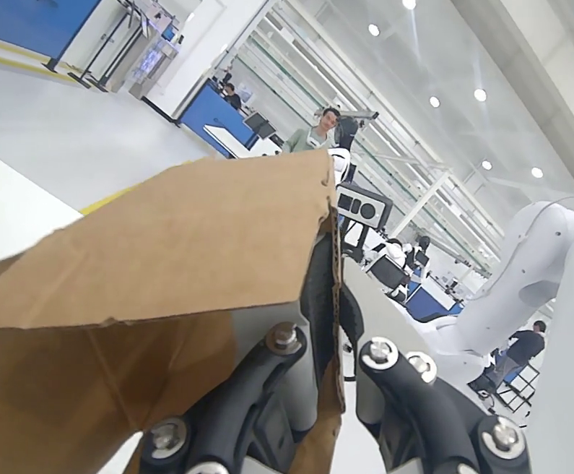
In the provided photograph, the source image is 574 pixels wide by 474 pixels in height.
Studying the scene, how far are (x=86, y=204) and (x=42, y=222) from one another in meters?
1.96

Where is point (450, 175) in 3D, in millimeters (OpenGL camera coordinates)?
(3061, 1158, -6205)

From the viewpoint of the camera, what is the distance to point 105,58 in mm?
4810

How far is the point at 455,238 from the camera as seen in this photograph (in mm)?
6173

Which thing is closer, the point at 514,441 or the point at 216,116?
the point at 514,441

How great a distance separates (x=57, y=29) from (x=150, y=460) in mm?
4842

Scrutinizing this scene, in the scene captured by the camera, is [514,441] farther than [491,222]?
No

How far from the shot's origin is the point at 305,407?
3.66 inches

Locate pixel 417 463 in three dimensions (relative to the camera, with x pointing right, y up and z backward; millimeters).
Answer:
(24, -42, -58)

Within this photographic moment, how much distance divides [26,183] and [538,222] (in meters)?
0.82

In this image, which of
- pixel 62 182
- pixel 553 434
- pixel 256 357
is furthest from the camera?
pixel 62 182

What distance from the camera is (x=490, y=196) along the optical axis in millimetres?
6067

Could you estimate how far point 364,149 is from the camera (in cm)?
665.9

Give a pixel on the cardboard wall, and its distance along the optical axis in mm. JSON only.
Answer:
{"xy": [335, 285], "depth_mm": 117}

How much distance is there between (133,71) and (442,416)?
20.950 ft

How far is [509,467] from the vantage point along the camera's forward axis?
0.06 meters

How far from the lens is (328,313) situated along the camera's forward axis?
119 mm

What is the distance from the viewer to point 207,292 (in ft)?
0.24
